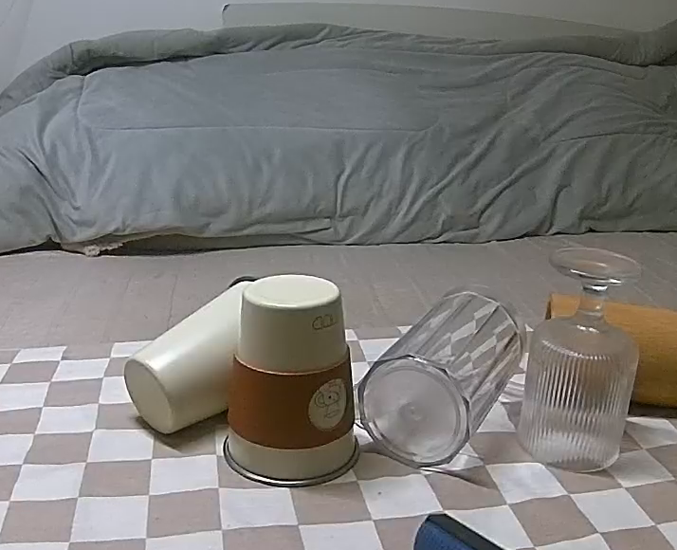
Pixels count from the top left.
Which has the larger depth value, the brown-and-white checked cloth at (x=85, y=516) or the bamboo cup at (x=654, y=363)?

the bamboo cup

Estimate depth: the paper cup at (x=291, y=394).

0.39 m

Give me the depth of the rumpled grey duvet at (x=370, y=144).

1.20 m

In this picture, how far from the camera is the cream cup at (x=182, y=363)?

0.43 m

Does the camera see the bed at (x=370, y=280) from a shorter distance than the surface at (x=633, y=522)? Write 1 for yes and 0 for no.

0

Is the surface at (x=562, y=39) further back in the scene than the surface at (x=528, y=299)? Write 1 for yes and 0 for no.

1

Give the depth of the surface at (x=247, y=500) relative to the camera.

0.38 m

